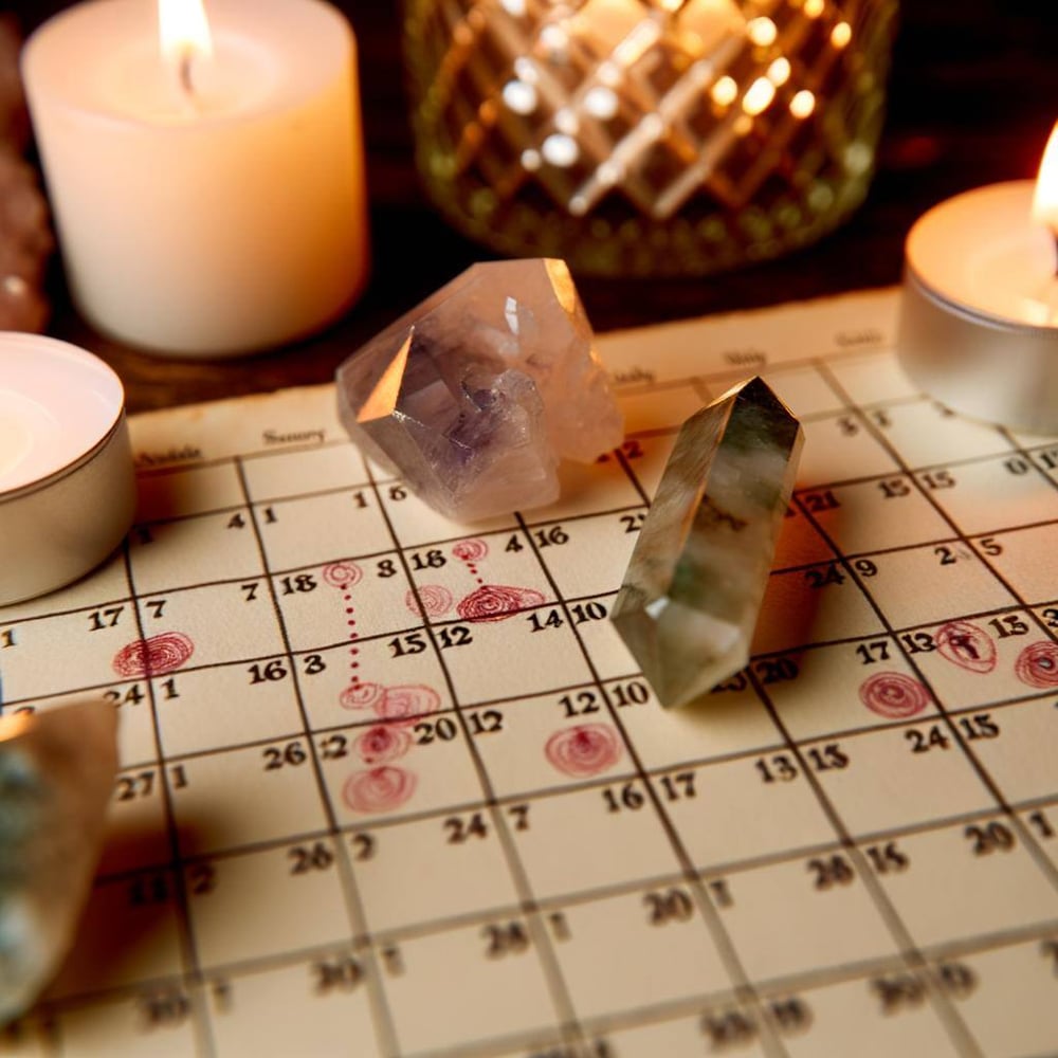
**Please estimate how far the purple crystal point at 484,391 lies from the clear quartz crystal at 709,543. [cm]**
4.1

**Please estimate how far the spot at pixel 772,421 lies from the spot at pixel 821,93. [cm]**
8.1

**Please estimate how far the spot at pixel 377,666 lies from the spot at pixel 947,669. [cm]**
7.1

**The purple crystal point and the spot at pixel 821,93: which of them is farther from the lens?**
spot at pixel 821,93

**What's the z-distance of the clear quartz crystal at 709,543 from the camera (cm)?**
26.7

